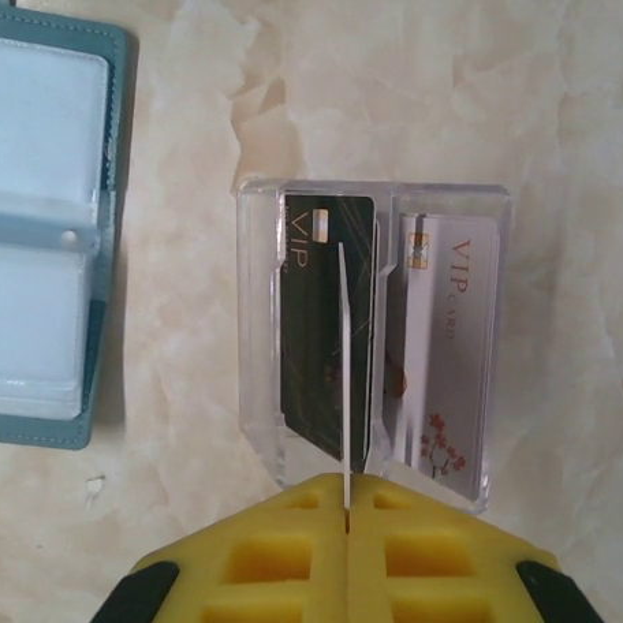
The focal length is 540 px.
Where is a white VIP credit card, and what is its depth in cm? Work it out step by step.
Pixel: (444, 280)
Edges: (429, 475), (448, 216)
Size in pixels = √((448 − 429)² + (475 − 216)²) = 260 px
Actual size ≈ 8.4 cm
Depth = focal length × actual size ÷ size in pixels = 540 × 8.4 ÷ 260 = 17.4 cm
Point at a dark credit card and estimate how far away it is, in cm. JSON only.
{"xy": [320, 220], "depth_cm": 17.9}
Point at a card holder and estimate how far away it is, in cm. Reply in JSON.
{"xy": [15, 90], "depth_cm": 18.7}
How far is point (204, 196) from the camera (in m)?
0.206
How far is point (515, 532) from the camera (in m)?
0.244
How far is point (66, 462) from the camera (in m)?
0.222
